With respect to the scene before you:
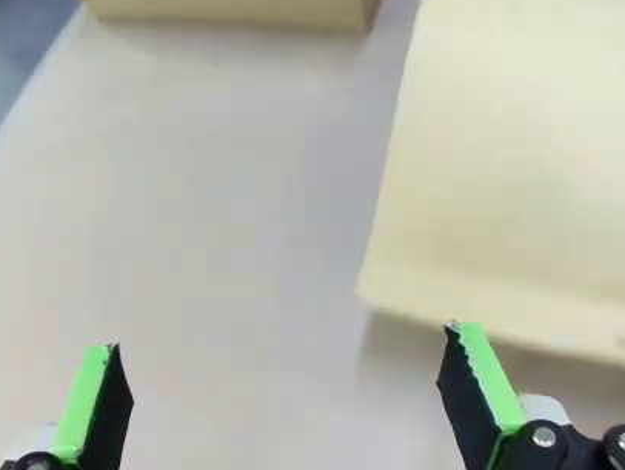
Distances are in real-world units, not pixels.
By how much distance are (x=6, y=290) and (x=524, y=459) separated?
348mm

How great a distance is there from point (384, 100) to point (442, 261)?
0.15 meters

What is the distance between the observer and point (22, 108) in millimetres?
403

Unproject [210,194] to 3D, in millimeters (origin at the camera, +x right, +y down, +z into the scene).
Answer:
(-63, -24, 337)

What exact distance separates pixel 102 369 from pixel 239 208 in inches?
8.44

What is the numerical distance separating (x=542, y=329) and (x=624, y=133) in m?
0.09

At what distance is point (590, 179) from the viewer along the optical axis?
213 millimetres

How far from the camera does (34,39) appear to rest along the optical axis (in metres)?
1.65

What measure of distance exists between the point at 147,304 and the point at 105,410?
207 millimetres

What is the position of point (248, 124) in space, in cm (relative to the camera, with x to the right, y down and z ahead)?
(-4.1, -7.1, 35.3)

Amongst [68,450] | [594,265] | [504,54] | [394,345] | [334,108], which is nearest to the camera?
[68,450]

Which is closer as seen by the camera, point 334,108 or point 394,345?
point 394,345

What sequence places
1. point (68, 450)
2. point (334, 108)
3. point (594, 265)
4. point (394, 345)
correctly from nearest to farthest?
point (68, 450) < point (594, 265) < point (394, 345) < point (334, 108)

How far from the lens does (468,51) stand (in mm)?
247

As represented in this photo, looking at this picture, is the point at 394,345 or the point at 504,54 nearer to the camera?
the point at 504,54

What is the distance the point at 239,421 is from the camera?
279 mm

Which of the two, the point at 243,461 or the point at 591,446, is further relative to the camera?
the point at 243,461

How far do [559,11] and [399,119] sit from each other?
4.14 inches

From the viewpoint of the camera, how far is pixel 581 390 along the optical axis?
252 mm

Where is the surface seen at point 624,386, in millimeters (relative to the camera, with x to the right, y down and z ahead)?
(160, 78, 248)

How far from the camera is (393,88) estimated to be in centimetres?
34.3

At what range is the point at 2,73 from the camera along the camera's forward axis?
1607 millimetres

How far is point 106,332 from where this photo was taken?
12.30 inches
